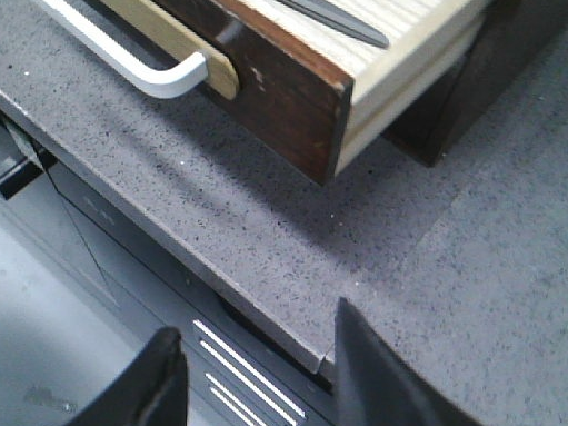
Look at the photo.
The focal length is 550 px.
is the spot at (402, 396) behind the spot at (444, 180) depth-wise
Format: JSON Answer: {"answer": false}
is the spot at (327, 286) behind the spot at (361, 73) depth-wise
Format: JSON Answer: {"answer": true}
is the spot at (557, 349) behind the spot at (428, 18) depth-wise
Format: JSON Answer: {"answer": true}
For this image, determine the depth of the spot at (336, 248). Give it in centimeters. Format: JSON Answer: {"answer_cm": 39.2}
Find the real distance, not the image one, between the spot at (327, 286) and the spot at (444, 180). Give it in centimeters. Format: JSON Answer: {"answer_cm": 12.9}
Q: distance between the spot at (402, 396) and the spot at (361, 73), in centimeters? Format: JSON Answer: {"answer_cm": 18.3}
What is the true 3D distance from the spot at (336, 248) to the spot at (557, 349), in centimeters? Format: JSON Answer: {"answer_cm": 15.4}
